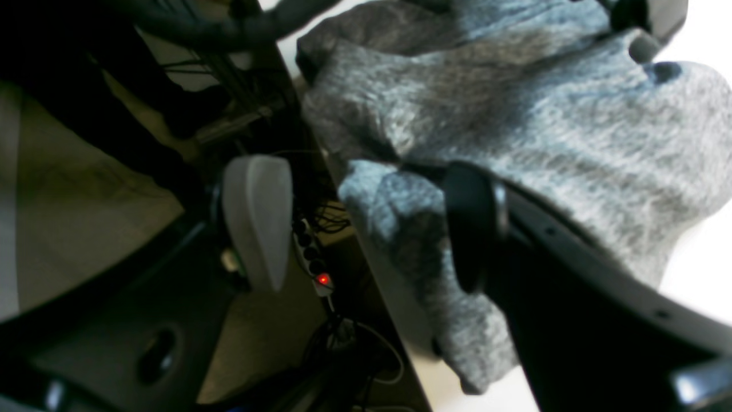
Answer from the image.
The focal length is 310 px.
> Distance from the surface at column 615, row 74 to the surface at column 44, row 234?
167.2 centimetres
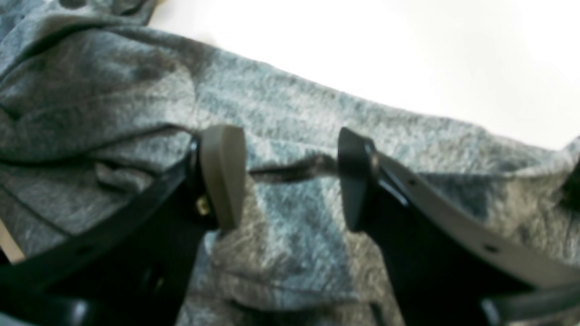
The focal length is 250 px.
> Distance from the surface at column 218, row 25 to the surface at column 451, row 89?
17.8 centimetres
